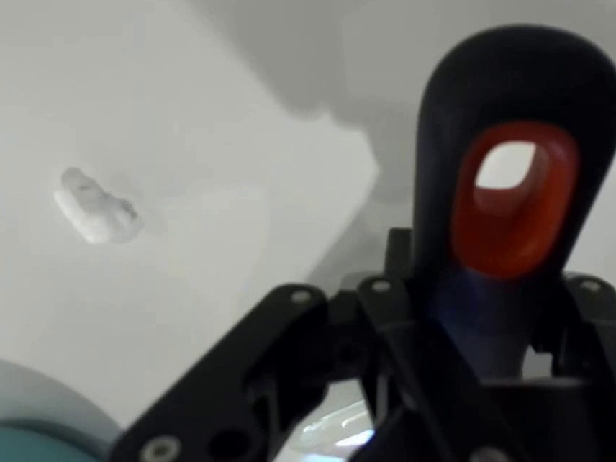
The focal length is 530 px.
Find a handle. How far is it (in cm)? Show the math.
Position in the image: (526, 85)
Endpoints: (417, 151), (611, 160)
Apparent size = sqrt((611 - 417)^2 + (160 - 151)^2) = 194 px
Physical size ≈ 3.7 cm
Depth = focal length * physical size / apparent size = 530 * 3.7 / 194 = 10.1 cm
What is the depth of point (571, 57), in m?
0.09
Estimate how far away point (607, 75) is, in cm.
9.3
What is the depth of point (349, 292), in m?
0.13
